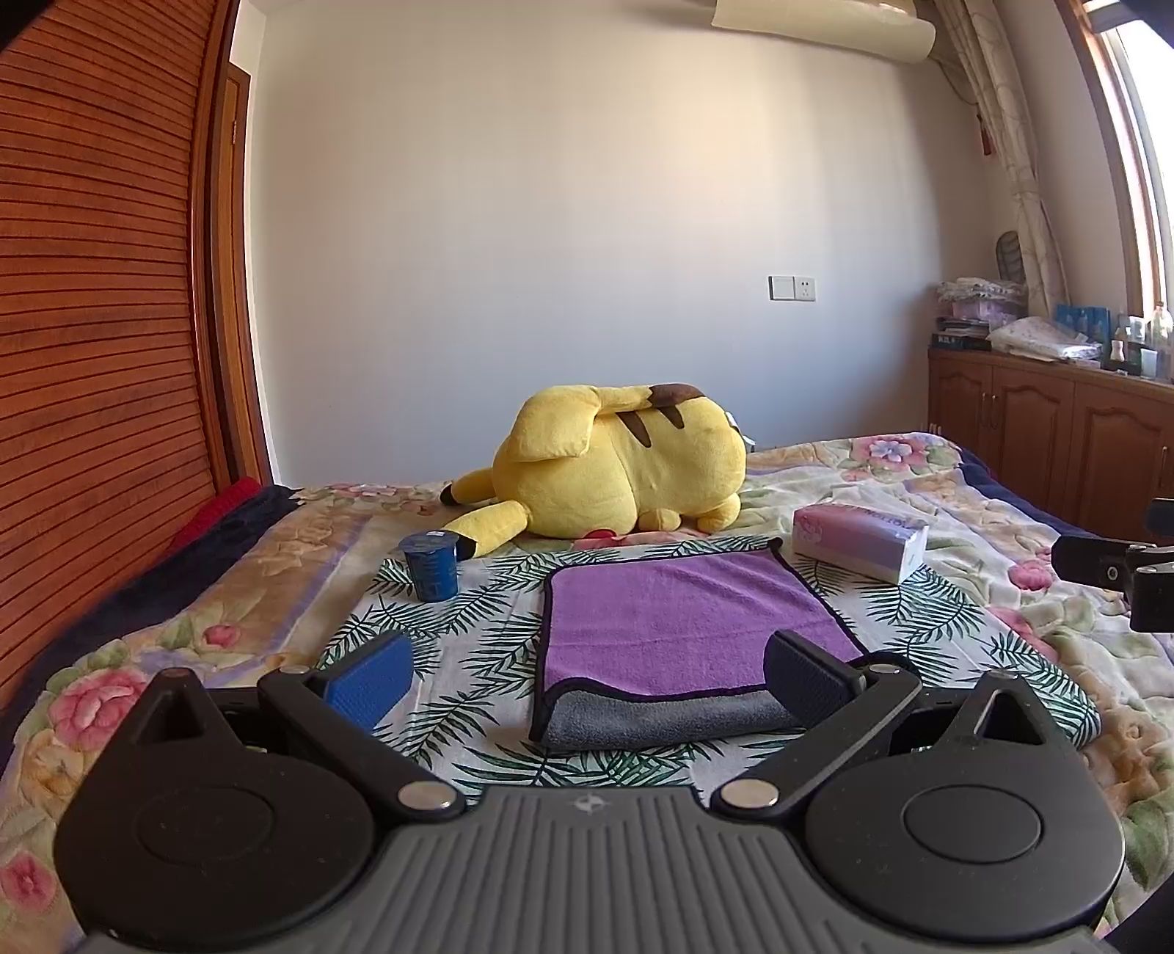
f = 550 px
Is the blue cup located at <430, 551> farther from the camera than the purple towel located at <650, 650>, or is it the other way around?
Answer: The blue cup
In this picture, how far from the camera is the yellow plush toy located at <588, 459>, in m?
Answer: 0.758 meters
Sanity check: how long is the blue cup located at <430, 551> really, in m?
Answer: 0.078 meters
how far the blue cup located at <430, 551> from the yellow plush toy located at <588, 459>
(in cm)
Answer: 28.4 centimeters
